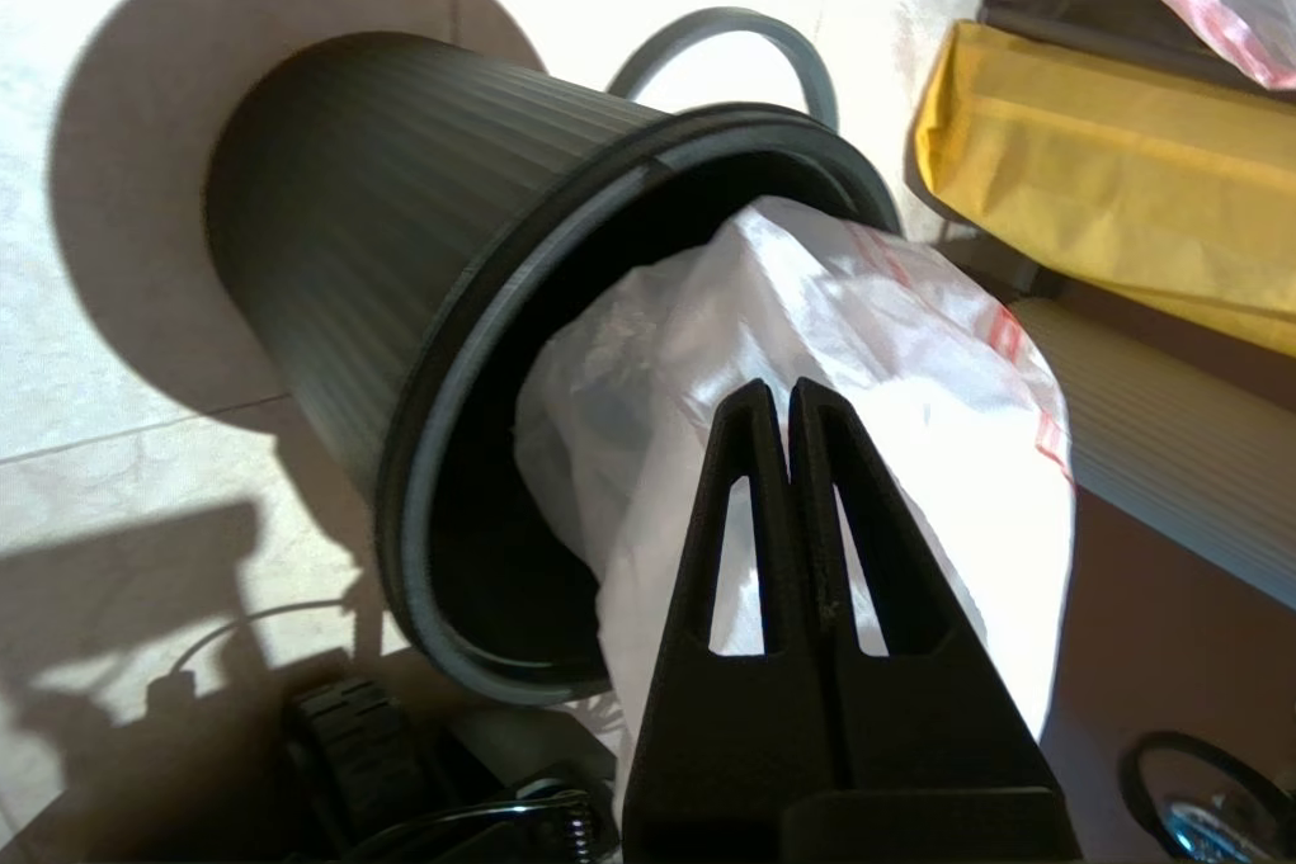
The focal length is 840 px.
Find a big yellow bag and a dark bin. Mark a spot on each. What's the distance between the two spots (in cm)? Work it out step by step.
Big yellow bag: at (1195, 194), depth ≈ 63.9 cm
Dark bin: at (444, 190), depth ≈ 28.0 cm
Gap in the image plane ≈ 48.2 cm
Depth gap = 63.9 - 28.0 = 35.9 cm
Straight-line distance = √(gap in the image plane² + depth gap²) = √(48.2² + 35.9²) = 60.1 cm
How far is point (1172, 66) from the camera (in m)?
0.656
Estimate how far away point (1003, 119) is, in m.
0.724
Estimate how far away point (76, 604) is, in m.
0.481
